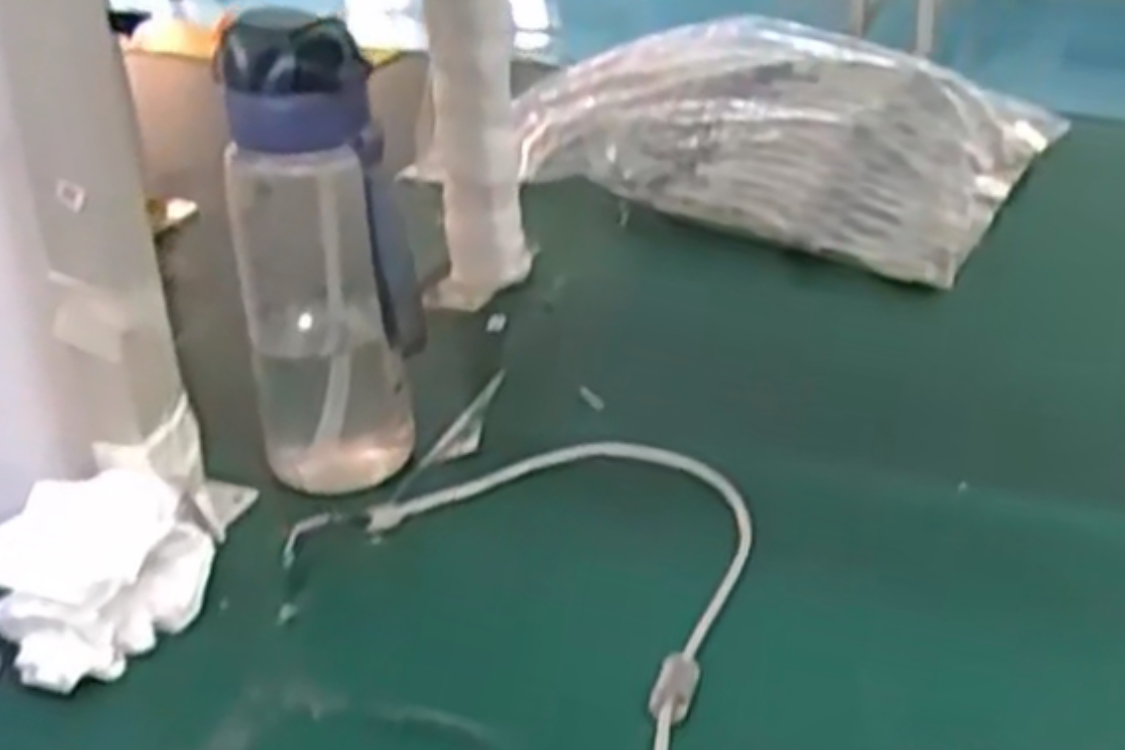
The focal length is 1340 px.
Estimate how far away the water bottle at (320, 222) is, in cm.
66.1
